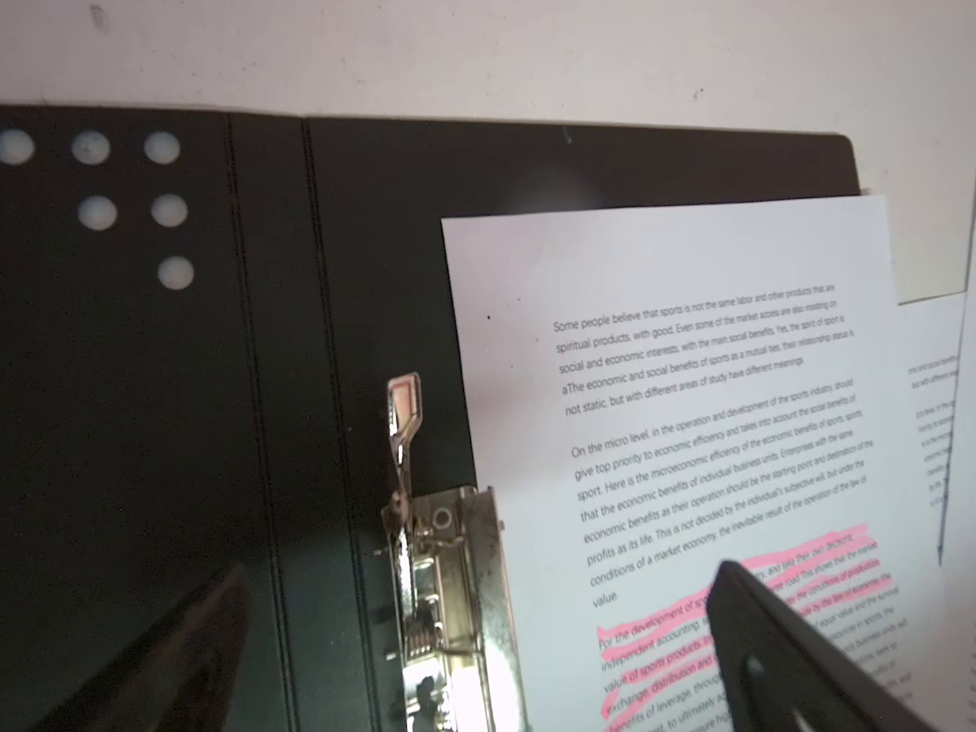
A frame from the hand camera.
Pushing the metal clip @ 443,571 in a straight line until it touches the files @ 686,269: which way does the metal clip @ 443,571 travel in the camera's view, left or right?
(A) left (B) right
(B)
After a 90-degree clockwise rotation of the image, is the metal clip @ 443,571 positioned above or below the files @ 686,269?
(A) above (B) below
(A)
If a banner gradually covered the image from the top down, which of the folder @ 55,428 or the files @ 686,269 would be hidden first?
(A) the files (B) the folder
(A)
If depth is the z coordinate along the optical axis, pointing away from the lens, is the depth of the folder @ 55,428 higher than that of the files @ 686,269?
(A) yes (B) no
(B)
